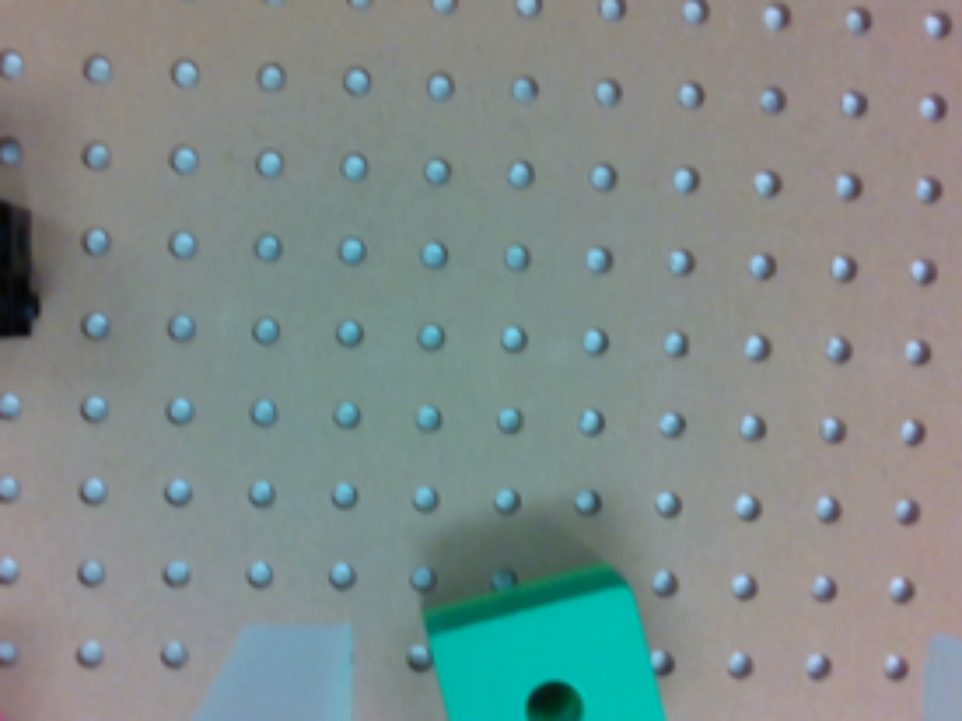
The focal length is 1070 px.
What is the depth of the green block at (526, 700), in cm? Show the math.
Real size ≈ 5.9 cm
Opposite edges: (449, 720), (649, 669)
Size in pixels = sqrt((649 - 449)^2 + (720 - 669)^2) = 206 px
Depth = focal length * real size / size in pixels = 1070 * 5.9 / 206 = 30.6 cm
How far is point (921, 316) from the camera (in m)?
0.34
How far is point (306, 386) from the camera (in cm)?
32.8
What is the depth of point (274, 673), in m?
0.13
